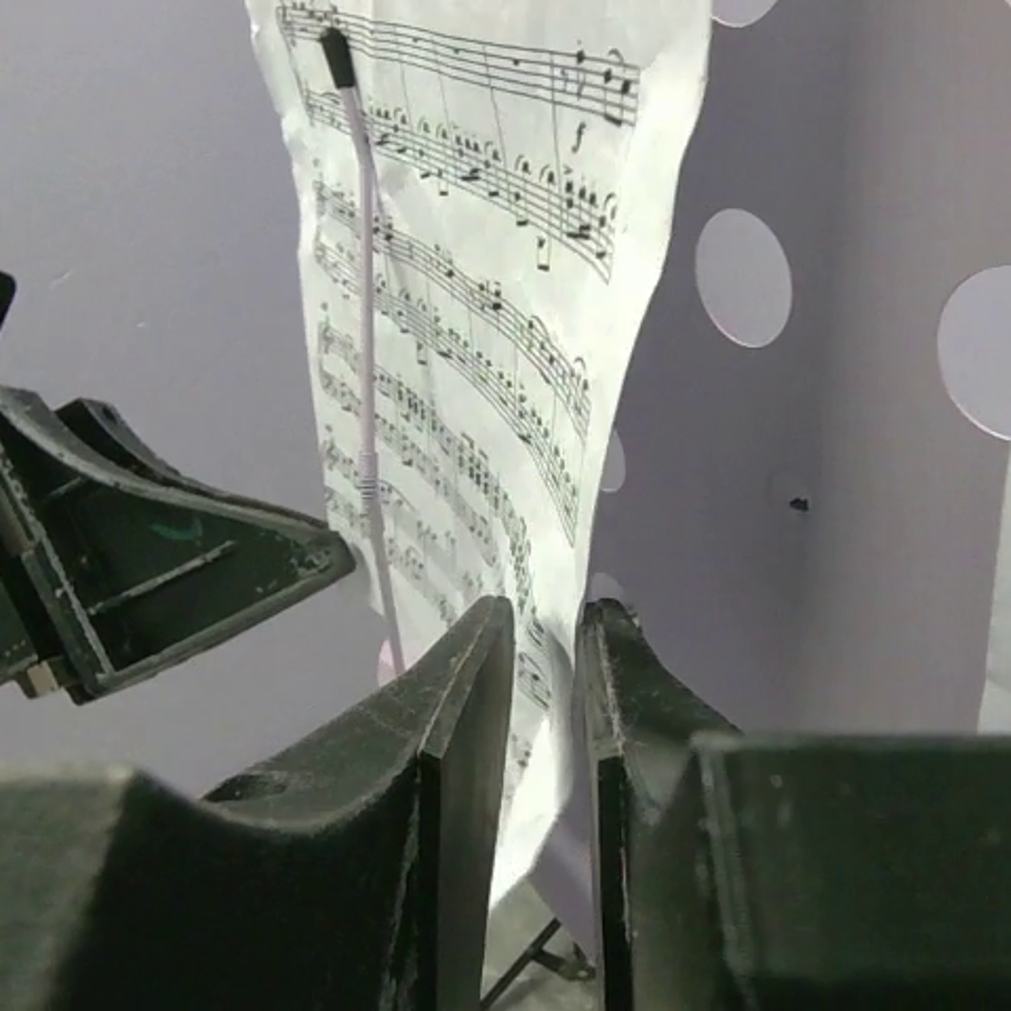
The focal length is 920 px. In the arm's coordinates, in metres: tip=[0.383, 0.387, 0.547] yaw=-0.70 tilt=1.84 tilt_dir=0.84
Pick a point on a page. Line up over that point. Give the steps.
Page: pixel (531, 100)
Spot straight below the gripper: (548, 615)
Offset right in the picture ≈ 0.007 m
Offset up in the picture ≈ 0.028 m
Picture right, in the arm's axes = (cos(yaw), sin(yaw)) = (cos(-0.70), sin(-0.70)) = (0.765, -0.644)
Picture up, in the arm's axes = (-sin(yaw), cos(yaw)) = (0.644, 0.765)
Move = offset right × picture right + offset up × picture up = 0.007 × (0.765, -0.644) + 0.028 × (0.644, 0.765) = (0.023, 0.017) m
Target = tip + move = (0.383, 0.387) + (0.023, 0.017) = (0.406, 0.404) m
Length of the move = √(0.023² + 0.017²) = 0.029 m
Already lined up (within 0.02 m)? 0.029 ≥ 0.02, so no
